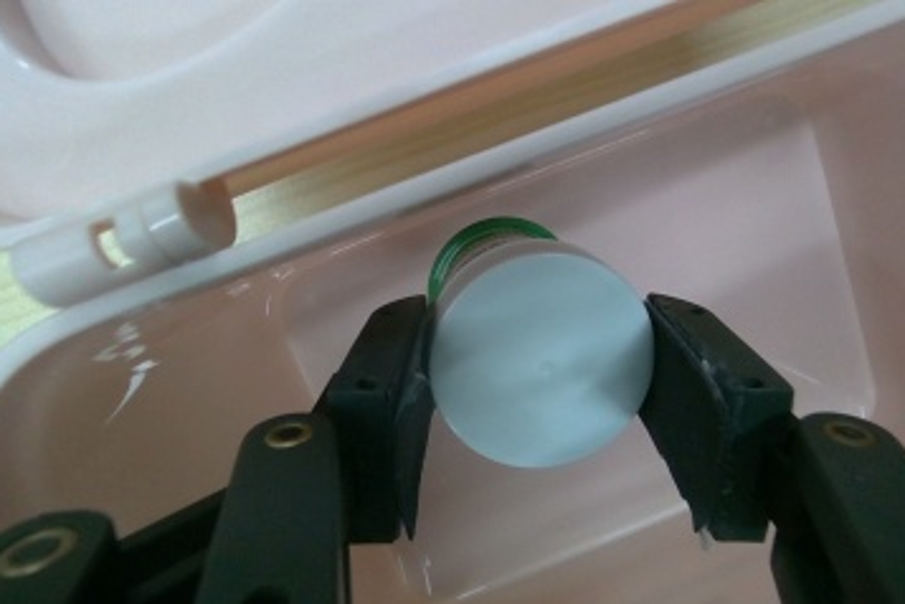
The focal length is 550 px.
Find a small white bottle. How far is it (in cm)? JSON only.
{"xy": [538, 354], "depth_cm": 9.3}
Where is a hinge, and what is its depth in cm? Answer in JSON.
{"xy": [125, 239], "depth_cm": 6.1}
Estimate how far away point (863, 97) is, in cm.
17.9
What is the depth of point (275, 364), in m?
0.186
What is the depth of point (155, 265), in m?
0.063
